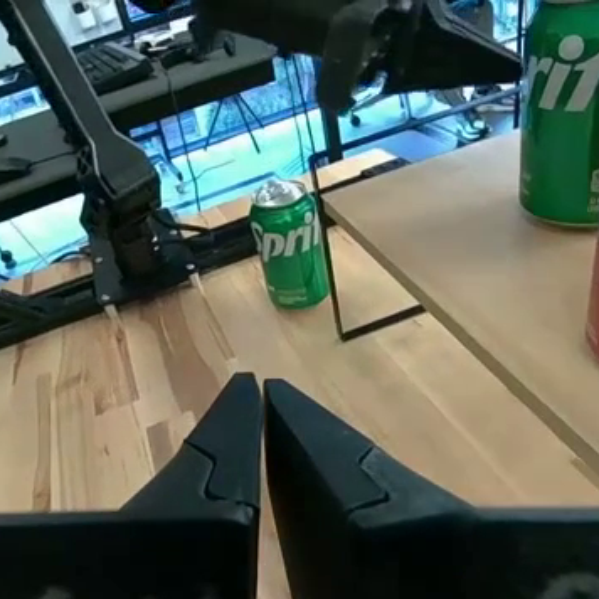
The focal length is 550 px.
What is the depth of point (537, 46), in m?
0.270
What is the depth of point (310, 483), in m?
0.070
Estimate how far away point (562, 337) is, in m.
0.248
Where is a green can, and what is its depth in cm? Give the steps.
Position in the image: (286, 229)
Edge pixels: (277, 179), (300, 307)
Size in pixels = √((300 − 277)² + (307 − 179)²) = 130 px
Actual size ≈ 12.9 cm
Depth = focal length × actual size / size in pixels = 550 × 12.9 / 130 = 54.6 cm
